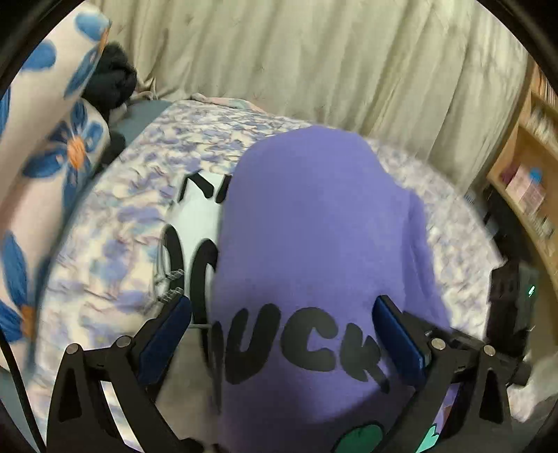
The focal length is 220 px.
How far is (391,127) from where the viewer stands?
88.8cm

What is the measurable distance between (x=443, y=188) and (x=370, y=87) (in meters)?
0.582

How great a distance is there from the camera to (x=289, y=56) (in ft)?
2.167

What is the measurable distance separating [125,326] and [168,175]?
302 millimetres

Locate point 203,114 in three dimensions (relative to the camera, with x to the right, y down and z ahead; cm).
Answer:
(-24.6, -40.4, 59.5)

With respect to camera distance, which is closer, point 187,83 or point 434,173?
point 187,83

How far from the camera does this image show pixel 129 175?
0.359m

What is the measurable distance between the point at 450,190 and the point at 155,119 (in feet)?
4.237

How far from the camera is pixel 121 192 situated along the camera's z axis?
32.6cm

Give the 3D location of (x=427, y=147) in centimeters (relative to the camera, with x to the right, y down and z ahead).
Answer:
(88.9, -53.2, 96.8)

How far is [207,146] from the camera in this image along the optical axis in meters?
0.474

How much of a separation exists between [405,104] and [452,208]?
555mm

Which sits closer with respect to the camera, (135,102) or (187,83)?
(135,102)

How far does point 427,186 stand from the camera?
70.8 cm

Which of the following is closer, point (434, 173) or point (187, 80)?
point (187, 80)

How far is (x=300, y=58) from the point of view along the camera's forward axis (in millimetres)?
667

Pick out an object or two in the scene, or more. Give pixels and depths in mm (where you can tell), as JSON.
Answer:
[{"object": "curtain", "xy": [314, 59], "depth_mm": 669}, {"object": "folded purple sweatshirt", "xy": [314, 227]}, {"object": "wooden bookshelf", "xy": [526, 181]}, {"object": "purple floral cover", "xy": [114, 216], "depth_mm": 291}]

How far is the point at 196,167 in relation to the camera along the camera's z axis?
41.7 cm
